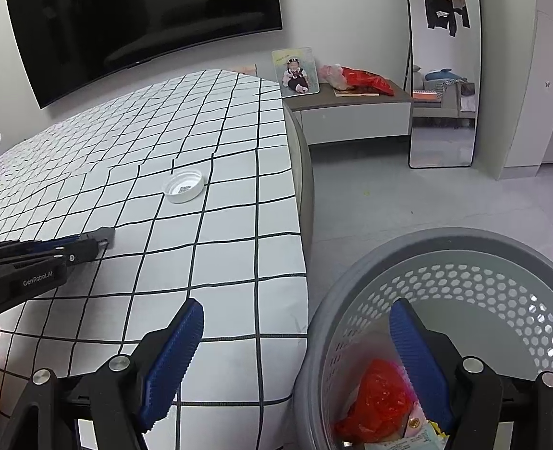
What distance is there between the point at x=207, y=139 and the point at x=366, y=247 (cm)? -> 88.8 cm
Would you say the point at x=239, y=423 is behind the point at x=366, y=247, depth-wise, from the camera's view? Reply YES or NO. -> NO
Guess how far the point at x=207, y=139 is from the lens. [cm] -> Roughly 34.0 cm.
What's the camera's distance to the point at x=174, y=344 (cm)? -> Maybe 8.7 cm.
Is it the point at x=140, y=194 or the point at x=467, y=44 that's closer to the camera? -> It's the point at x=140, y=194.
